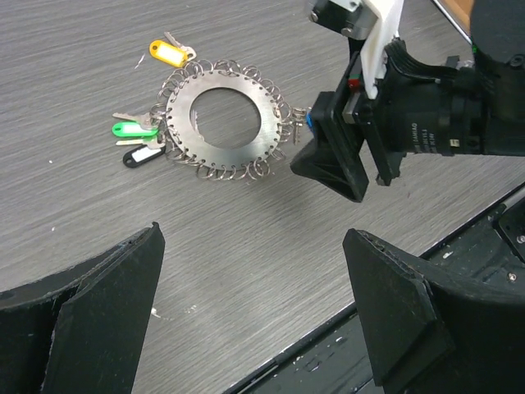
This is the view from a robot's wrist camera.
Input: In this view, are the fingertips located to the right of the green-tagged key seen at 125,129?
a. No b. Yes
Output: b
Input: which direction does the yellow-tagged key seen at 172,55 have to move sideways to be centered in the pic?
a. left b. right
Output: b
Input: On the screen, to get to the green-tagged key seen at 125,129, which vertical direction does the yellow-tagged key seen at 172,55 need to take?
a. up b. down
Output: b
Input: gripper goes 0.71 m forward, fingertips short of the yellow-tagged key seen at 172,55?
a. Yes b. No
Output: b
